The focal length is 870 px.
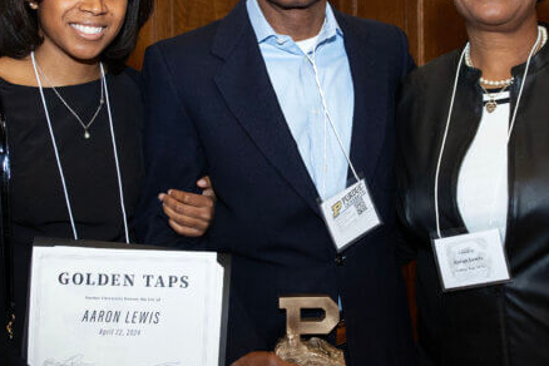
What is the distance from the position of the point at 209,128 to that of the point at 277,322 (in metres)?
0.40

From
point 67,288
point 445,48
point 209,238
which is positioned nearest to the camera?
point 67,288

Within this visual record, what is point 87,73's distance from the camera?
1727mm

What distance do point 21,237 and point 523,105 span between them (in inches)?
37.0

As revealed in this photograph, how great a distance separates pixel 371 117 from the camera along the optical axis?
1777 mm

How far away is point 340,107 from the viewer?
5.90 feet

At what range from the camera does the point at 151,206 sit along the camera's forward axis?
5.48 feet

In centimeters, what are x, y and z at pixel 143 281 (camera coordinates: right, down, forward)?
(-22, 17, 152)

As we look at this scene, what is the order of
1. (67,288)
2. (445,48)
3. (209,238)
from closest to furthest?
(67,288) → (209,238) → (445,48)

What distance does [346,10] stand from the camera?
184 inches

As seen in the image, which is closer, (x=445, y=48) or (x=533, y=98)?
(x=533, y=98)

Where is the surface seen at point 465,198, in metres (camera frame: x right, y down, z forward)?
(0.35, 0.03, 1.60)

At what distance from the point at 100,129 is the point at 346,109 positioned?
0.50 m

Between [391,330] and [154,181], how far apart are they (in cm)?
56

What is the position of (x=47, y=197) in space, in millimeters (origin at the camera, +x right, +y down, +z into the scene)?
(-405, 25, 1583)

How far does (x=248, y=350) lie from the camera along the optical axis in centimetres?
166

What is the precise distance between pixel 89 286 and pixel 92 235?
5.1 inches

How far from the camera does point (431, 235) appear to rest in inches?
64.3

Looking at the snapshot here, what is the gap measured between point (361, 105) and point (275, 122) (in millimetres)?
192

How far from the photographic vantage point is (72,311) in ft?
4.96

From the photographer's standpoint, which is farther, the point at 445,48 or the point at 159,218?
the point at 445,48

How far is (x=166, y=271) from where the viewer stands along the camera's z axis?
1.53 meters
